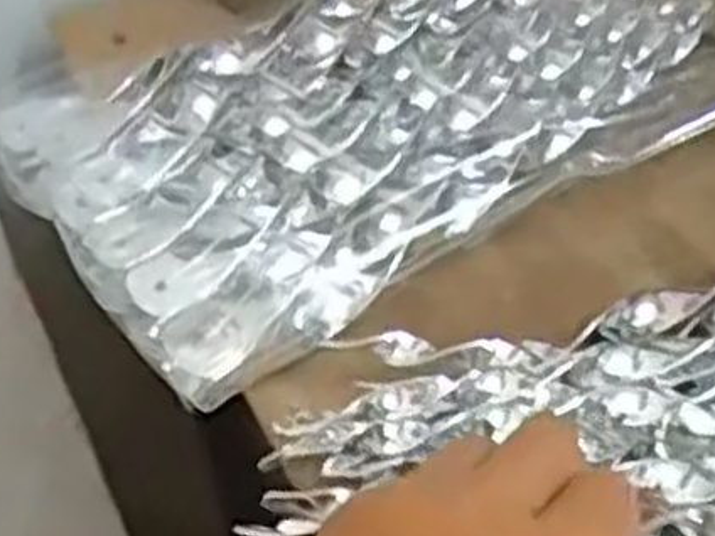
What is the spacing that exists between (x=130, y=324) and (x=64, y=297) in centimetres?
13.5

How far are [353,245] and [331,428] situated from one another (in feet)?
0.29

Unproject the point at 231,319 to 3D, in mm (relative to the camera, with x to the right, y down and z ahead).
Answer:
(-45, 19, 450)

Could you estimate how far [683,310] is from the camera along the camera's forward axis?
45.3 cm

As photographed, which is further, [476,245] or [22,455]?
[22,455]

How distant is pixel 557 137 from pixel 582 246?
0.152 ft

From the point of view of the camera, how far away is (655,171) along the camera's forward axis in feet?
1.76

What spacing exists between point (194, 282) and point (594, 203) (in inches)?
6.79

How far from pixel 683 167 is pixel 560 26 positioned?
0.270 ft

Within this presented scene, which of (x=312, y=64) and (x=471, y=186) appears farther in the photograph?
(x=312, y=64)

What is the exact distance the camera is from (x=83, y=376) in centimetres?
63.3

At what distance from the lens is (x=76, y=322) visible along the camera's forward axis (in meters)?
0.61

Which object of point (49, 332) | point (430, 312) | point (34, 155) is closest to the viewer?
point (430, 312)

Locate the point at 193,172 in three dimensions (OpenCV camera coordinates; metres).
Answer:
(-0.063, -0.036, 0.492)

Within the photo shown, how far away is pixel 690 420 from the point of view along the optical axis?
40.4 cm

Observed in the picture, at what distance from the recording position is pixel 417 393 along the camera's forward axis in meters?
0.41

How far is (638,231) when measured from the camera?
516 mm

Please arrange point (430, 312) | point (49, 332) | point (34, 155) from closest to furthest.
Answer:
point (430, 312), point (34, 155), point (49, 332)

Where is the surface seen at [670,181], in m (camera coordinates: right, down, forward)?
(0.134, -0.037, 0.537)

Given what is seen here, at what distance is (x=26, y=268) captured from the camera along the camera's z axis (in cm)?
57.6

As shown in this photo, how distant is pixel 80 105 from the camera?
56.4cm

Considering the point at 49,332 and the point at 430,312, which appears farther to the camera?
the point at 49,332
